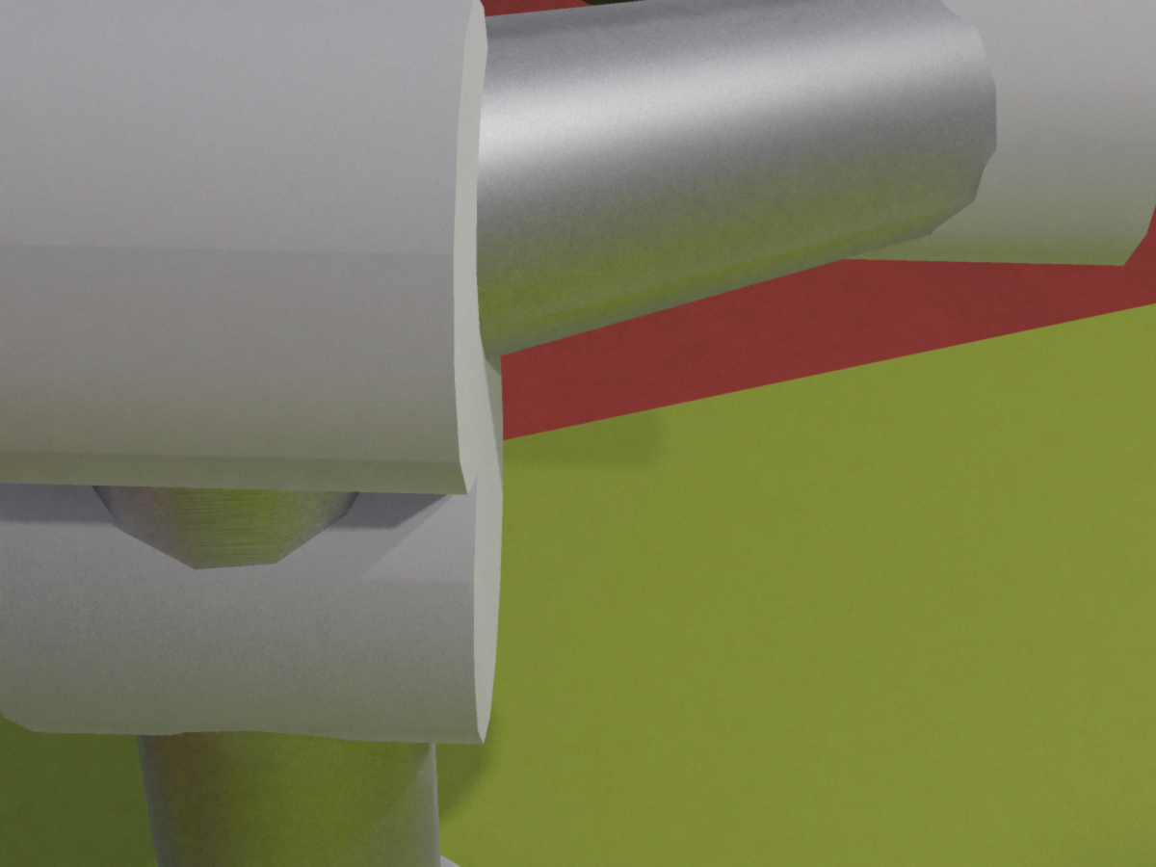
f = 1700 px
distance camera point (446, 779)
60.3 cm.
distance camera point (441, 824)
58.5 cm.
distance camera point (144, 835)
57.8 cm.
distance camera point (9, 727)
62.3 cm.
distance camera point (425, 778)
42.5 cm.
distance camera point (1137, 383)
84.4 cm.
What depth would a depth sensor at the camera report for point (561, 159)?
34.6 cm.
